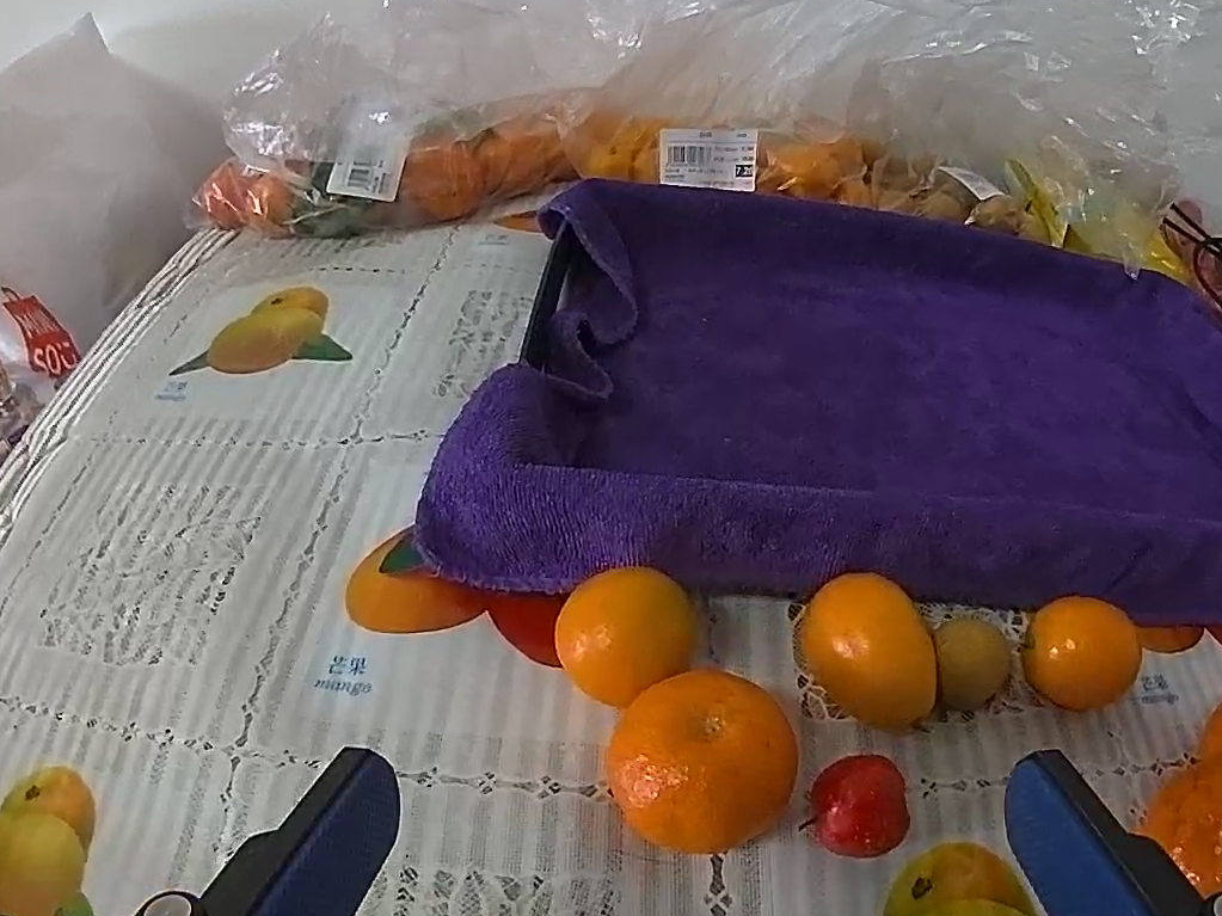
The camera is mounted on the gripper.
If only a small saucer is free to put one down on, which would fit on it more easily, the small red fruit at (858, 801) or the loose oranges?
the small red fruit
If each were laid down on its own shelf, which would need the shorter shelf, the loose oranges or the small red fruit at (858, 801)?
the small red fruit
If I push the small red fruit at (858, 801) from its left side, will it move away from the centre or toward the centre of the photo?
away from the centre
